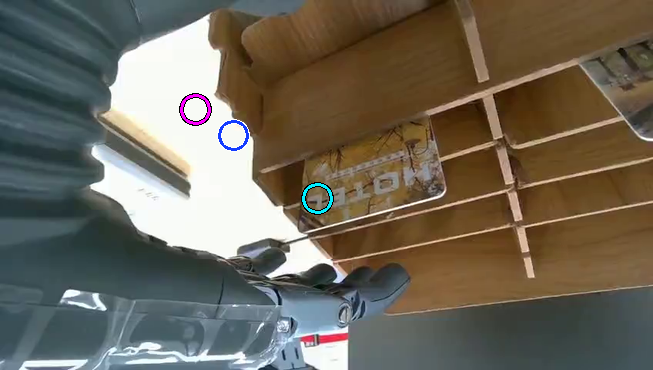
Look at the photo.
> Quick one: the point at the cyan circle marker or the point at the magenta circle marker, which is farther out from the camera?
point at the magenta circle marker
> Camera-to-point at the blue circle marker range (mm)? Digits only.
266
